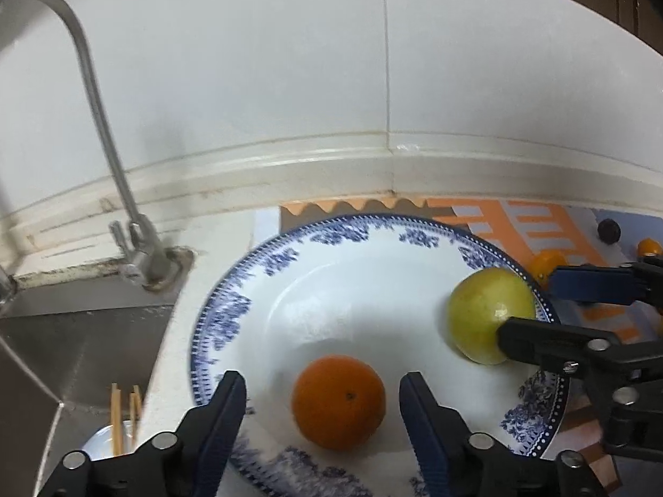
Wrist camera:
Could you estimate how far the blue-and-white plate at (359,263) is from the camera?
22.8 centimetres
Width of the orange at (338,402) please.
3.9 centimetres
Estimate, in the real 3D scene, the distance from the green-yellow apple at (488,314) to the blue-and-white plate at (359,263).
10.6 centimetres
